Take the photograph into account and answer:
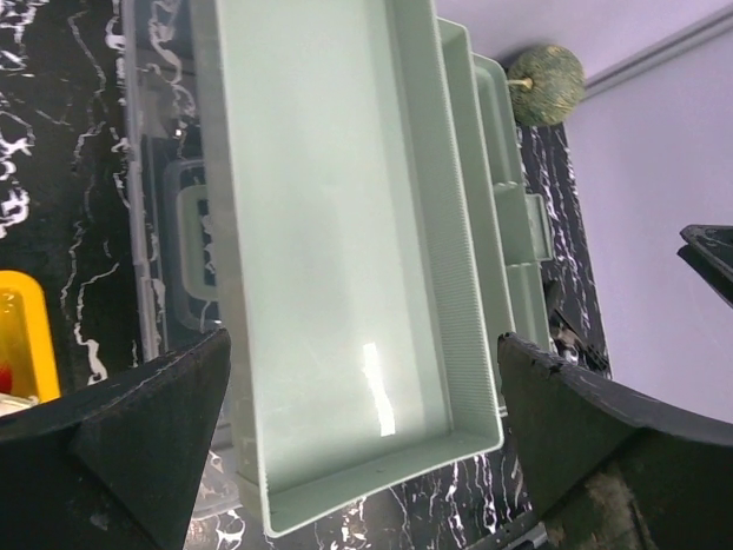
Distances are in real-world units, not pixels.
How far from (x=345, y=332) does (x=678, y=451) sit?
239 mm

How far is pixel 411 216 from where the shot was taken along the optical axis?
34.4cm

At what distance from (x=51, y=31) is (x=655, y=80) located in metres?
0.904

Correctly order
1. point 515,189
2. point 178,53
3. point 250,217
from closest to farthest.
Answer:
1. point 250,217
2. point 178,53
3. point 515,189

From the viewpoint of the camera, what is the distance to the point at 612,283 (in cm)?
89.3

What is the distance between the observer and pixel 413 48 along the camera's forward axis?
0.350 m

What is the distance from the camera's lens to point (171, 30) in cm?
45.9

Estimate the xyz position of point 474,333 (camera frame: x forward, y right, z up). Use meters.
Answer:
(0.315, 0.074, -0.040)

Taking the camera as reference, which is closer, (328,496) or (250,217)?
(328,496)

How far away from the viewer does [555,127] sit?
0.864m

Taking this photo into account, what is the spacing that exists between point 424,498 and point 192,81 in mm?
536

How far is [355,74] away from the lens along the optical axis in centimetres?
33.4

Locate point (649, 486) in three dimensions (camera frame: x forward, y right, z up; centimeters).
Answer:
(6.8, 4.3, -3.2)

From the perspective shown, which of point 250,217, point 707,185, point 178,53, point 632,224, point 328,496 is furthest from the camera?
point 632,224

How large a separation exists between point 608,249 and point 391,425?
2.529 feet

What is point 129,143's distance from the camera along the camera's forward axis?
41.9cm

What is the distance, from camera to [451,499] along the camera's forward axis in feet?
1.888

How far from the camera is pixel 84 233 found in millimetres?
387

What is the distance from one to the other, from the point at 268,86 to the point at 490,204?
0.245 metres

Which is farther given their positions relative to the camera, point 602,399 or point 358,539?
point 358,539

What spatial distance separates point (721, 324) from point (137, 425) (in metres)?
0.937

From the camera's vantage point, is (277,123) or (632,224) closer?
(277,123)

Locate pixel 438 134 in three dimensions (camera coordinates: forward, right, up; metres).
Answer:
(0.334, 0.053, 0.102)
